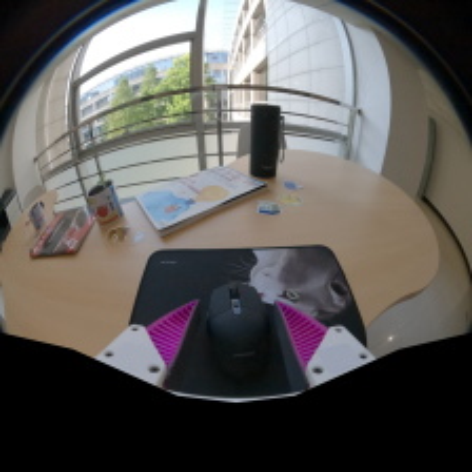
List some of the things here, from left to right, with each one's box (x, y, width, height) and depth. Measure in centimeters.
potted plant mug: [86, 175, 36, 50], 30.0 cm
black mouse pad: [131, 247, 236, 151], 23.8 cm
large white book: [137, 166, 131, 70], 37.1 cm
black computer mouse: [206, 282, 64, 97], 16.0 cm
black cylindrical speaker: [251, 103, 29, 74], 39.7 cm
small sticker: [257, 200, 23, 15], 38.3 cm
small sticker: [278, 194, 25, 12], 40.5 cm

